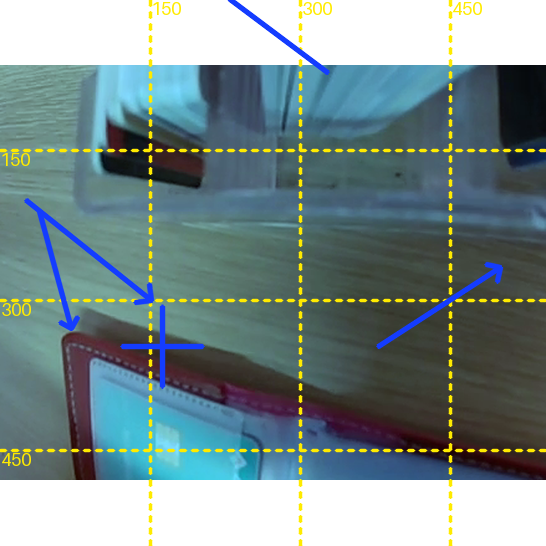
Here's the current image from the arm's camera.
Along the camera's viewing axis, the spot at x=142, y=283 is 13.7 cm out.
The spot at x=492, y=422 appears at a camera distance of 9.7 cm.
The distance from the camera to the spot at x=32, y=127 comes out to 15.7 cm.
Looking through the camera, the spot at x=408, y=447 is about 10.5 cm away.
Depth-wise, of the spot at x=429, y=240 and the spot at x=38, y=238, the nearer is the spot at x=429, y=240.
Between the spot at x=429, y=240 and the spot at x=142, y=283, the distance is 7.6 cm.
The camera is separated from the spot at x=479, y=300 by 9.7 cm.
